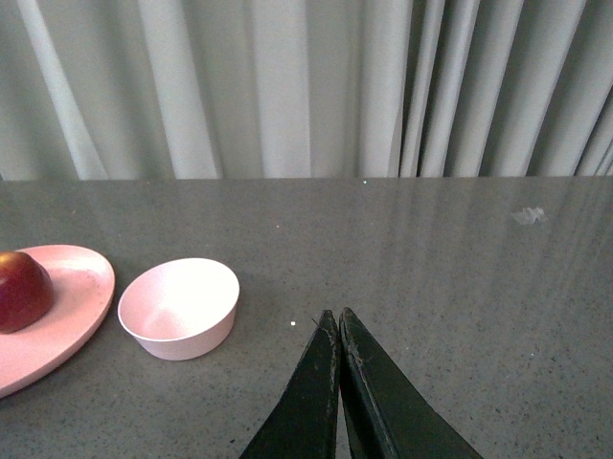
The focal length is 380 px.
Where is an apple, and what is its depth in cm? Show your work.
Position in the image: (26, 287)
Edges: (26, 253), (26, 326)
Size in pixels = 326 - 253 = 73 px
Real size ~ 7.9 cm
Depth = focal length * real size / size in pixels = 380 * 7.9 / 73 = 41.1 cm
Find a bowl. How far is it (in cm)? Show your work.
Position in the image: (177, 308)
Edges: (142, 346), (224, 265)
Size in pixels = sqrt((224 - 142)**2 + (346 - 265)**2) = 115 px
Real size ~ 12.1 cm
Depth = focal length * real size / size in pixels = 380 * 12.1 / 115 = 40.0 cm
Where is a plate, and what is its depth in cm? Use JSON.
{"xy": [33, 351], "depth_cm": 38.3}
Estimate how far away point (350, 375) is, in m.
0.082
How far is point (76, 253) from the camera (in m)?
0.496
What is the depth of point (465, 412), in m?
0.326
